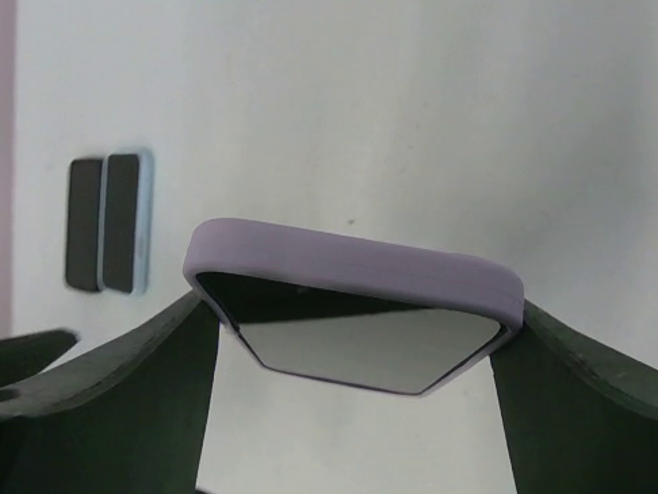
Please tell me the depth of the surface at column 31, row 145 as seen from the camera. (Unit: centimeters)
It's 72.0 cm away.
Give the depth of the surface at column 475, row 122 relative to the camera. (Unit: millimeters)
Roughly 334 mm from the viewpoint.
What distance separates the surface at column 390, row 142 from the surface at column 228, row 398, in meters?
Somewhere around 0.270 m.
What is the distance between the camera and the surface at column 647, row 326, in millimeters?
Estimated at 274 mm.
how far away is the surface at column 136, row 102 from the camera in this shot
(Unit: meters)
0.570 m.
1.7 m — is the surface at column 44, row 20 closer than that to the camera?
yep
